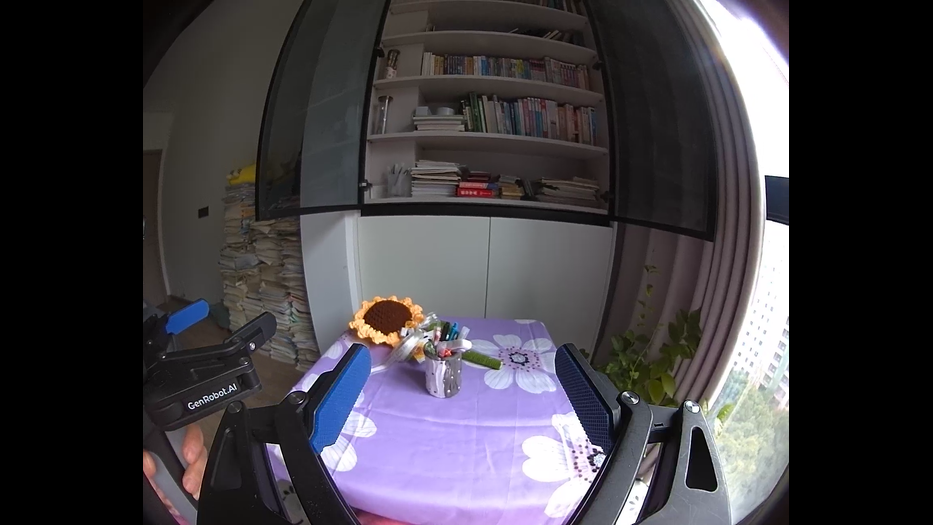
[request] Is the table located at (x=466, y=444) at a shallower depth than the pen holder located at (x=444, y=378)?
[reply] yes
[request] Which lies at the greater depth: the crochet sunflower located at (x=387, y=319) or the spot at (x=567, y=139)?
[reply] the spot at (x=567, y=139)
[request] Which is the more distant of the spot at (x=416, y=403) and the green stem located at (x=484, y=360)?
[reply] the green stem located at (x=484, y=360)
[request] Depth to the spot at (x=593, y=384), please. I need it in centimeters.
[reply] approx. 7.9 cm
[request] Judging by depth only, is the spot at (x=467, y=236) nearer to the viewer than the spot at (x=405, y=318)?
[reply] no
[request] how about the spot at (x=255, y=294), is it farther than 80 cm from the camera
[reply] yes
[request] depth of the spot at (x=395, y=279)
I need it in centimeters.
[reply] approx. 97.7 cm
